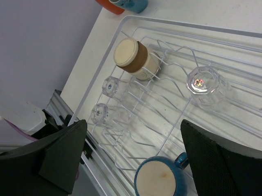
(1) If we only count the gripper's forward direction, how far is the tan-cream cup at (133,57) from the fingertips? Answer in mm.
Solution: Roughly 185 mm.
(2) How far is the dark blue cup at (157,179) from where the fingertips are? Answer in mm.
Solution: Roughly 136 mm.
